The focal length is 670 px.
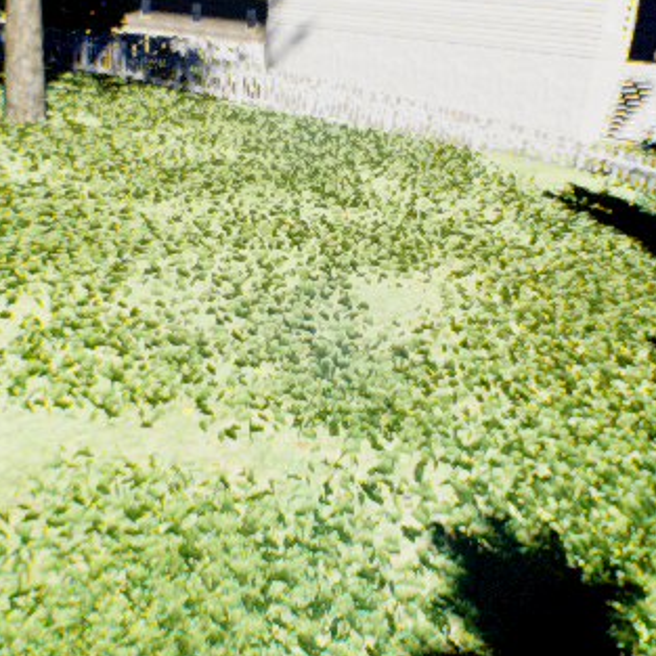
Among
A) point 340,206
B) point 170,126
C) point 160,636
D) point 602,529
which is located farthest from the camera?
point 170,126

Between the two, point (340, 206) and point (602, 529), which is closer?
point (602, 529)

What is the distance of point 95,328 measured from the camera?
5.92 m

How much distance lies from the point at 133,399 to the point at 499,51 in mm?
16332

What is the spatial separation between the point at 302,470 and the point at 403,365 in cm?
187

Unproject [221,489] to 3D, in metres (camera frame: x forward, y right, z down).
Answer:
(4.60, -0.70, 1.01)

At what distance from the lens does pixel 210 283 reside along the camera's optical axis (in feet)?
23.1

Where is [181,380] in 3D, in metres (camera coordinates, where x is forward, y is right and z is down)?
(5.51, -1.18, 0.38)

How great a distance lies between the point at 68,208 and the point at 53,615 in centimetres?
616

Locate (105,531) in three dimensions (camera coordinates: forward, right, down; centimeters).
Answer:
(410, -128, 113)

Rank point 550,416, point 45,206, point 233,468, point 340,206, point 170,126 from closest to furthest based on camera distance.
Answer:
point 233,468
point 550,416
point 45,206
point 340,206
point 170,126

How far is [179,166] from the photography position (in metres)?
11.4

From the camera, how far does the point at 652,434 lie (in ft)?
20.6

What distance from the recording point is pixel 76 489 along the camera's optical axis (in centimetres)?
436

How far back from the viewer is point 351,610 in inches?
157

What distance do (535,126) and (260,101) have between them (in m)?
8.28

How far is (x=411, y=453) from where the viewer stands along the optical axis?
532cm

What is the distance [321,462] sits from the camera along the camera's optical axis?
16.5 ft

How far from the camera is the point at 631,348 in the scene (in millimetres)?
7697

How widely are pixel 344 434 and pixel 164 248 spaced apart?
12.2ft

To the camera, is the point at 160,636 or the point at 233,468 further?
the point at 233,468

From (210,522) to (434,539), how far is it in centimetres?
144

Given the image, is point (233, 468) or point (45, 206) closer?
point (233, 468)
